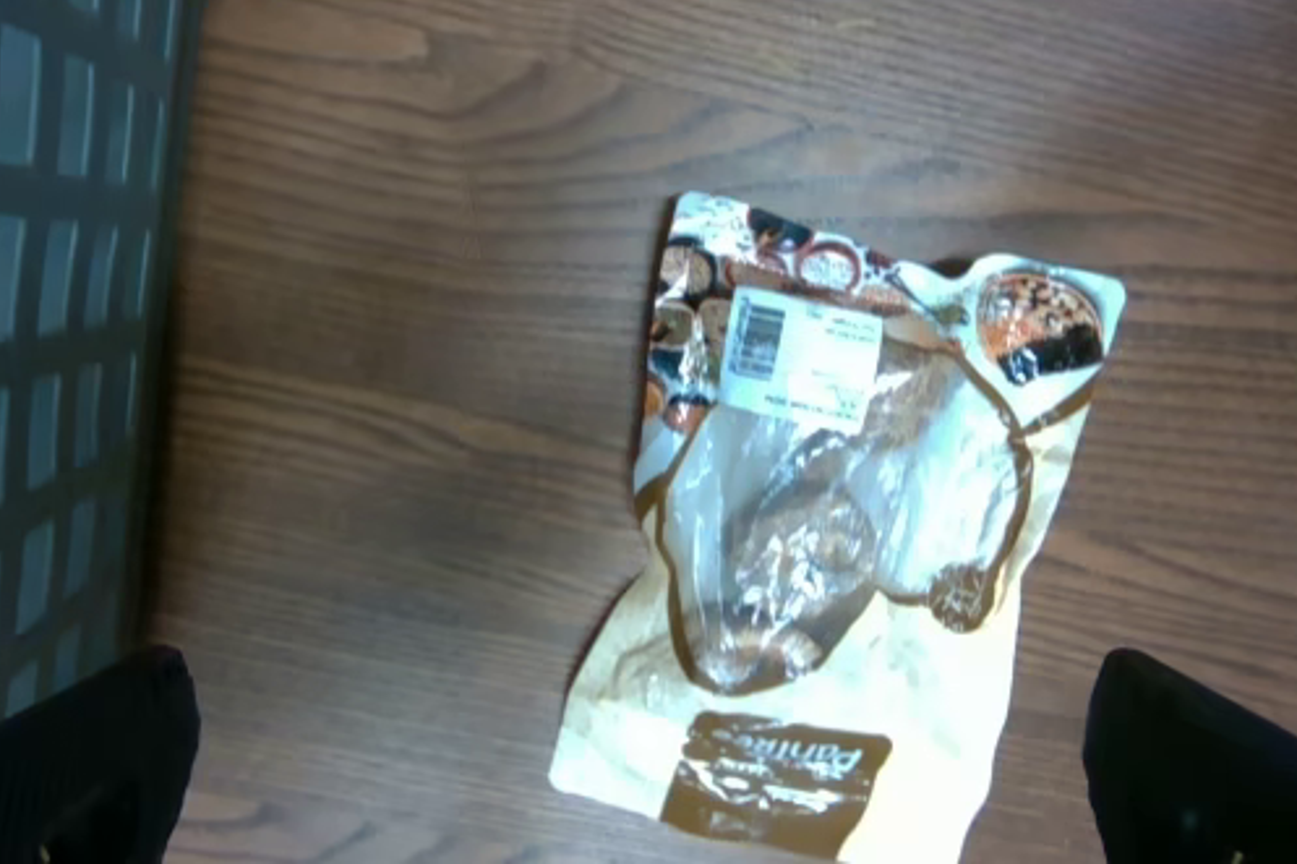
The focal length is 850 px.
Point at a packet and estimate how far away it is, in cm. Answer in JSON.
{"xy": [867, 395], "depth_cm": 28.3}
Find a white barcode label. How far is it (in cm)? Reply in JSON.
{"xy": [802, 345], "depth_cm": 28.2}
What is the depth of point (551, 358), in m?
0.30
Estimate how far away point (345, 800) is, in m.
0.32
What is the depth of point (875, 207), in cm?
29.7
